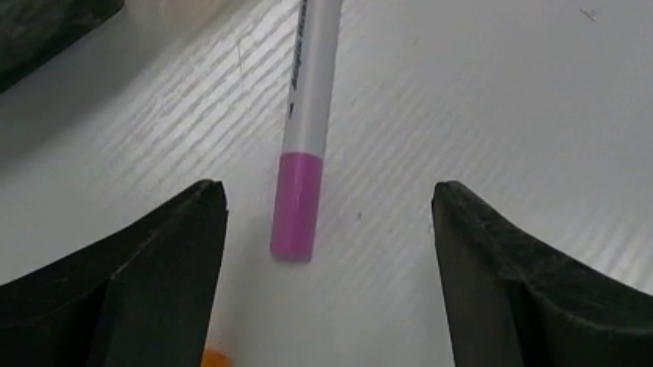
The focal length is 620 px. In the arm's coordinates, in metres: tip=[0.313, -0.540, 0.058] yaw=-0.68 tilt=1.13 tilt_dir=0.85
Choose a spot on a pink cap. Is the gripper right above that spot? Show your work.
Pink cap: at (300, 174)
Where the gripper would land: (323, 207)
Error right in the picture ≈ -0.007 m
Error up in the picture ≈ 0.009 m
Picture right, in the arm's axes = (cos(yaw), sin(yaw)) = (cos(-0.68), sin(-0.68)) = (0.778, -0.629)
Picture up, in the arm's axes = (-sin(yaw), cos(yaw)) = (0.629, 0.778)
Move = error right × picture right + error up × picture up = -0.007 × (0.778, -0.629) + 0.009 × (0.629, 0.778) = (0.000, 0.011) m
Target = tip + move = (0.313, -0.540) + (0.000, 0.011) = (0.313, -0.529) m
Distance to move = √(0.000² + 0.011²) = 0.011 m
Lined up (within 0.02 m)? 0.011 < 0.02, so yes
